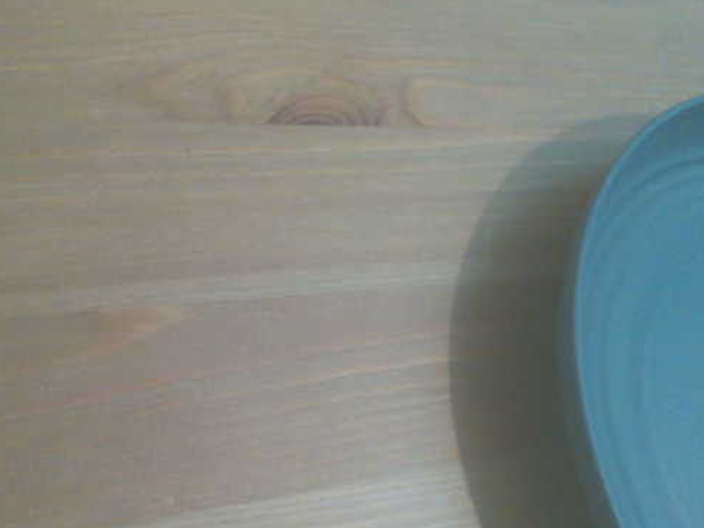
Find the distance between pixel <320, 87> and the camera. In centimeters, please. Approx. 24.7 cm.
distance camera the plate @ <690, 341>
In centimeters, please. Approx. 26.5 cm.
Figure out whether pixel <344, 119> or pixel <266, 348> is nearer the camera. Pixel <266, 348>.
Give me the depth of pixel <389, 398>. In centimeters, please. Approx. 22.1 cm.
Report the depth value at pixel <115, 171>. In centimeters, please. Approx. 21.1 cm.
